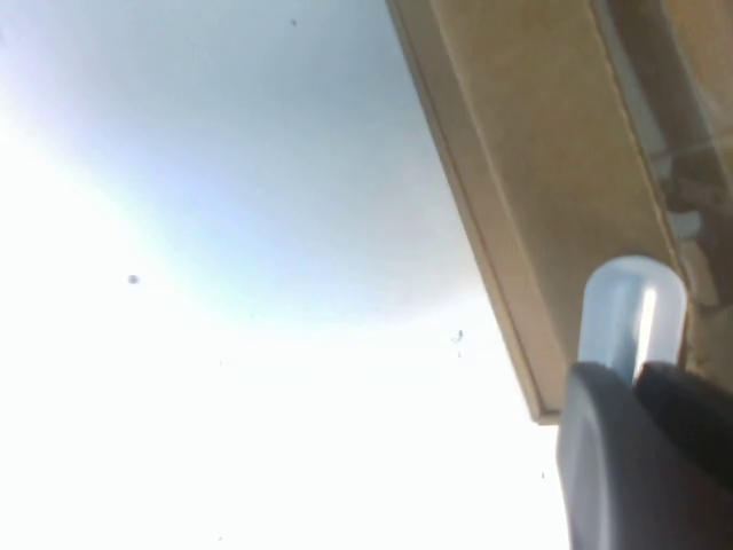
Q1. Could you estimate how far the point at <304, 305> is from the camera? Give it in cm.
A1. 30.8 centimetres.

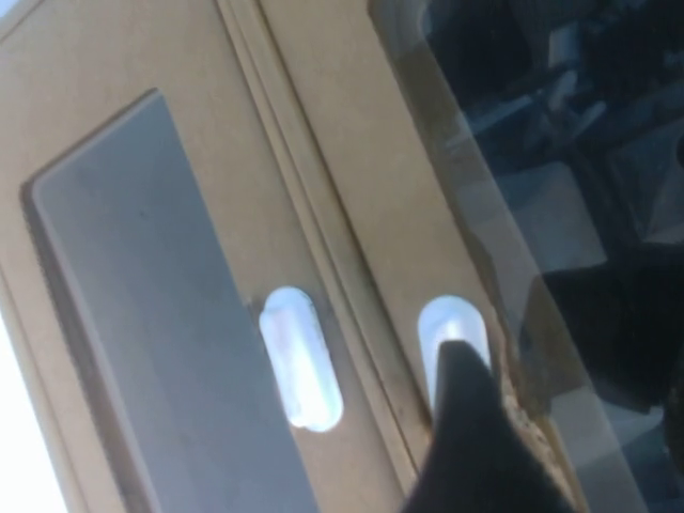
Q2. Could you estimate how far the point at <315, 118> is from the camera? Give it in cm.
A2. 16.4 centimetres.

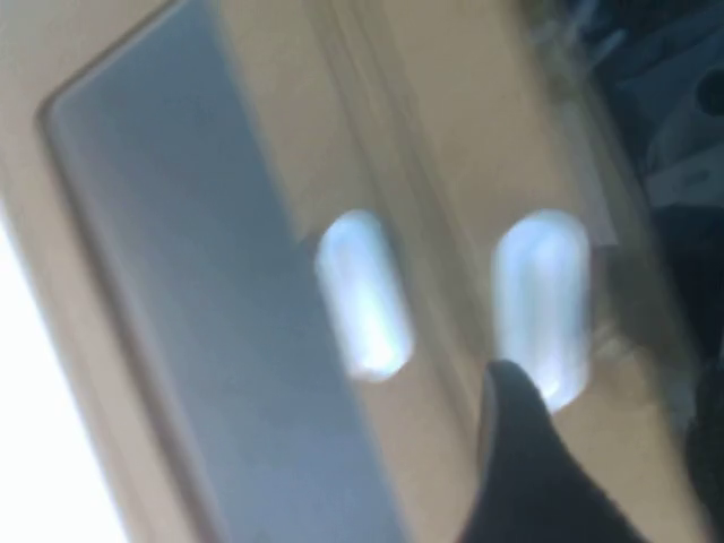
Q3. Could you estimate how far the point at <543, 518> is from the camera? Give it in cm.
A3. 6.8 centimetres.

